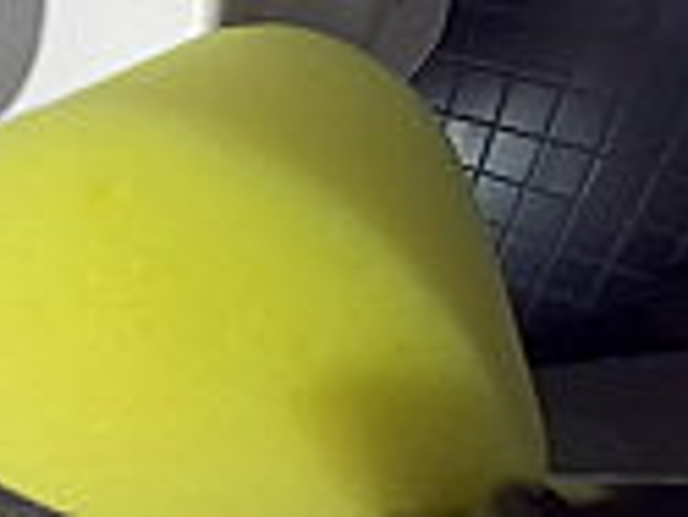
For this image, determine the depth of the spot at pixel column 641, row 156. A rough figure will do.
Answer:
0.46 meters
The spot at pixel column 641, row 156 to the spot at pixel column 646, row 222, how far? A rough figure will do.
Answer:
0.07 meters
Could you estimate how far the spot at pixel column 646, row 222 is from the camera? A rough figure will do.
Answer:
0.47 meters
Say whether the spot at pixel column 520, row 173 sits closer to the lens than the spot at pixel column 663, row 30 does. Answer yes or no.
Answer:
no
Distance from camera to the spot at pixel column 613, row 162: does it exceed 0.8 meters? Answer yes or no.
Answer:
no
